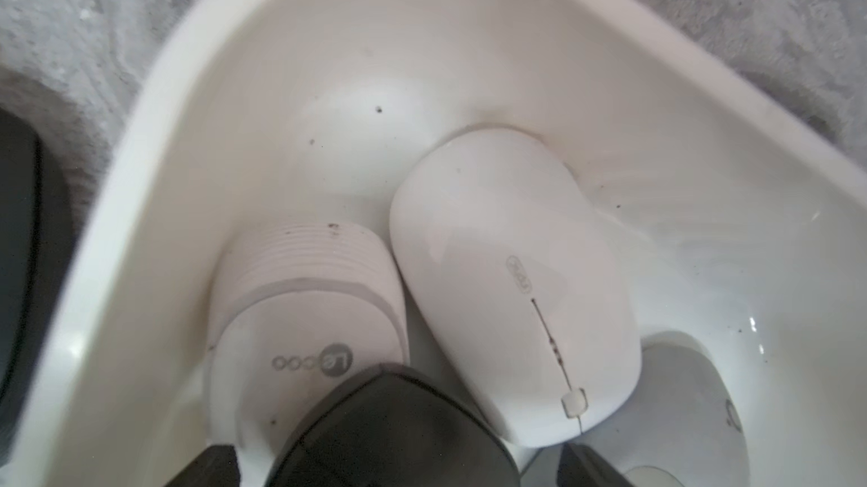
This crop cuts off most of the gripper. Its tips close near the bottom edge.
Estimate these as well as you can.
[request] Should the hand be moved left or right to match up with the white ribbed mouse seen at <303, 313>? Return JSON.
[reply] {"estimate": "left"}
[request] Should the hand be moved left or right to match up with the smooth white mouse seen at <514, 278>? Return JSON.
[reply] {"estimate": "right"}
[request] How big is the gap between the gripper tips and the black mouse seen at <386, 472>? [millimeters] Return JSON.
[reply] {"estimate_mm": 9}
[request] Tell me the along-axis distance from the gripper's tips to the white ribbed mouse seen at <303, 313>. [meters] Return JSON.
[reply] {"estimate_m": 0.017}
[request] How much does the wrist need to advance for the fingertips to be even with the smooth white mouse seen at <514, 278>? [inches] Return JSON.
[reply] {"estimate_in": 1.4}
